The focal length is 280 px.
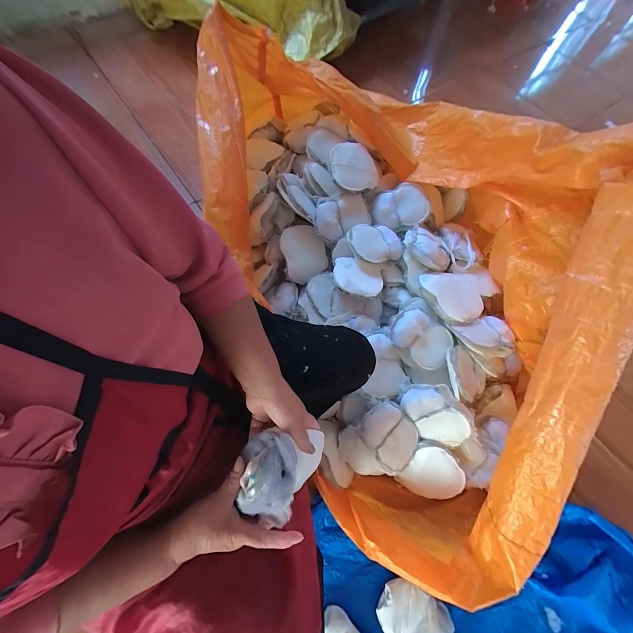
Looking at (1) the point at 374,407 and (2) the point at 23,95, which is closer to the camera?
(2) the point at 23,95

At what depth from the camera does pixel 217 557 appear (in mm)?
379

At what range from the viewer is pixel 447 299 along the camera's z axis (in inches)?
31.21

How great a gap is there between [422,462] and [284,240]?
721mm

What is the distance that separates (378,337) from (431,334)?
14.2 centimetres

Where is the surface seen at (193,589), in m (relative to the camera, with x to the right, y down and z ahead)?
(-0.156, 0.346, 0.358)

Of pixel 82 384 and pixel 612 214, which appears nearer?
pixel 82 384

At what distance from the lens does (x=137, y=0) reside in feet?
3.91

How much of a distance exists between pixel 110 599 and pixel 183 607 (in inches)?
3.64

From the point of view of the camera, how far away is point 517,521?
50.3cm

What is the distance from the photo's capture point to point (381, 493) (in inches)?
31.80

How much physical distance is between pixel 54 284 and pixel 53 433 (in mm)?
92

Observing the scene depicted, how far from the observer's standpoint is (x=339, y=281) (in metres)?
0.79

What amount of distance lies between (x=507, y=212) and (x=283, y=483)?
0.71m

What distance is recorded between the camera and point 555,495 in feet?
1.56

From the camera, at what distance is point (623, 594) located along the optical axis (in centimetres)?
73.1

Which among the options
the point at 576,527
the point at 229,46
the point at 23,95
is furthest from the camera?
the point at 576,527

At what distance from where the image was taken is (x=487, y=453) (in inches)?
29.12

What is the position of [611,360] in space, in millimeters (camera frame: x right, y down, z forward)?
(441, 66, 423)

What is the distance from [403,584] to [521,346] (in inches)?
25.77

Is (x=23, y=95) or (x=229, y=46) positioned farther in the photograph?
(x=229, y=46)

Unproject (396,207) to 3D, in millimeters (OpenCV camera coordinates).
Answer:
(248, -338, 880)

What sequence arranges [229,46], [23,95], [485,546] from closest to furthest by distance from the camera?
[23,95] → [485,546] → [229,46]
